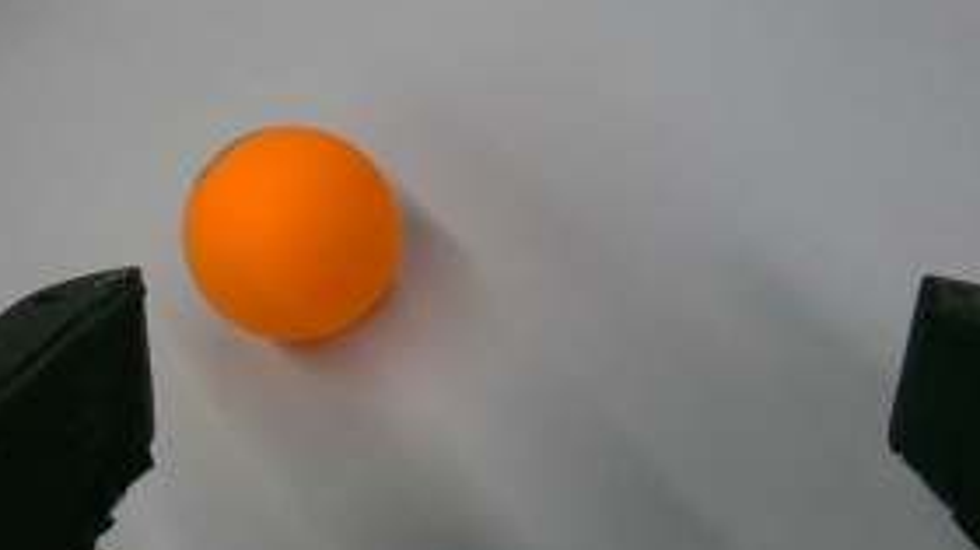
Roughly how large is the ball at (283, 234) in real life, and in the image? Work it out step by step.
True span ≈ 3.8 cm
Edges: (183, 234), (400, 234)
Span in the image = 400 - 183 = 217 px
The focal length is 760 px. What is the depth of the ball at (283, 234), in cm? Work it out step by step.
Depth = focal length × true span / span in the image = 760 × 3.8 / 217 = 13.3 cm
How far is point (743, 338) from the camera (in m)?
0.143
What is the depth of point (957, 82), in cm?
17.2
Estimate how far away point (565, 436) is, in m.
0.136
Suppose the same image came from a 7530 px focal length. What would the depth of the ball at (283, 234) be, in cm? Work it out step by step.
Depth = focal length × true span / span in the image = 7530 × 3.8 / 217 = 131.9 cm
